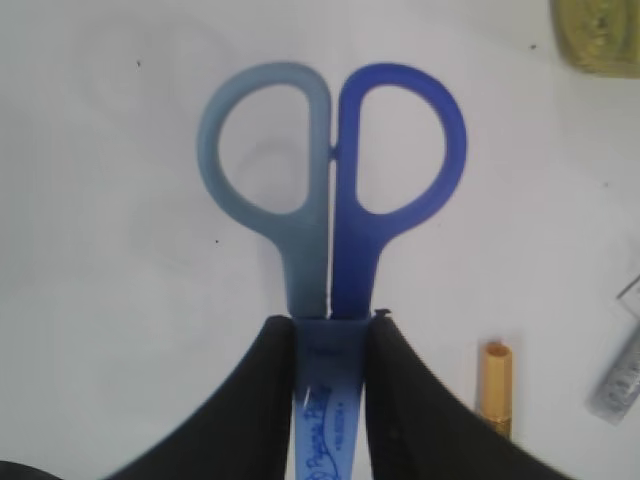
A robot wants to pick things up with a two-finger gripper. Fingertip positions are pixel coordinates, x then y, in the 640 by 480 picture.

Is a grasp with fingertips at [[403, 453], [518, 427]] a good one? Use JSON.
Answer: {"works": false, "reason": "slips"}

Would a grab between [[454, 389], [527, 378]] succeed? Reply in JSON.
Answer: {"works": true}

